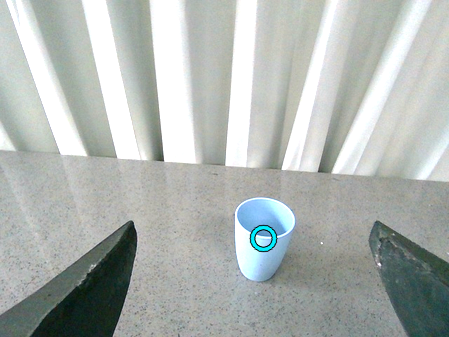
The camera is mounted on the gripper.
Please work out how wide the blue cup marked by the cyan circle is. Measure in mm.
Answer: 71 millimeters
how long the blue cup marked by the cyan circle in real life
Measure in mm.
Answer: 117 millimeters
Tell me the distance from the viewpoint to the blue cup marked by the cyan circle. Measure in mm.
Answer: 335 millimeters
